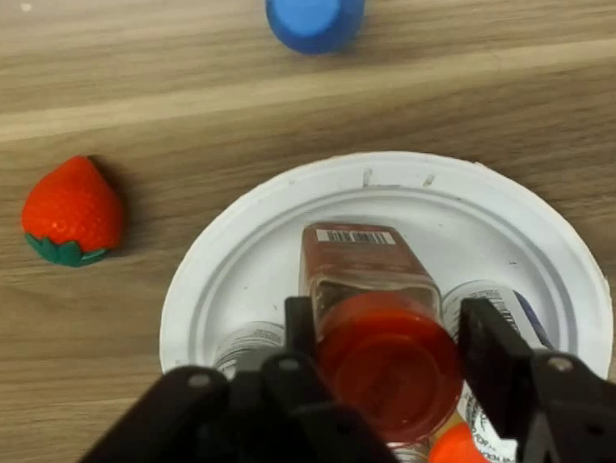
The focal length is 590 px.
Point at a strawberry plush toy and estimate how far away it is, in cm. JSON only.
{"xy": [73, 210], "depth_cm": 25.2}
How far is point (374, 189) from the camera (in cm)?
25.9
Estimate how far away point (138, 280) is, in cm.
30.8
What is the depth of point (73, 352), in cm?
33.0
